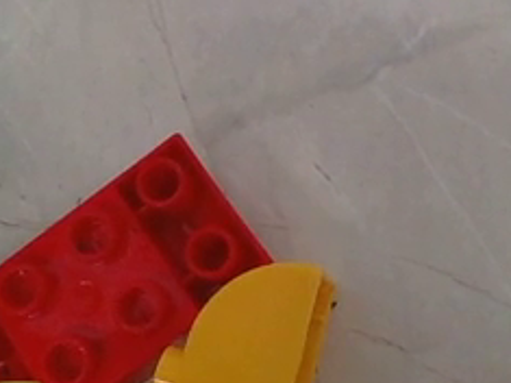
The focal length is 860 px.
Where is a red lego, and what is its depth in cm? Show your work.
Position in the image: (79, 314)
Edge pixels: (39, 235), (145, 376)
Size in pixels = √((145 - 39)² + (376 - 235)²) = 176 px
Real size ≈ 3.3 cm
Depth = focal length × real size / size in pixels = 860 × 3.3 / 176 = 16.1 cm
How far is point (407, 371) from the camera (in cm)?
16.7
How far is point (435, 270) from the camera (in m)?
0.171
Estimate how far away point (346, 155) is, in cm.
18.0
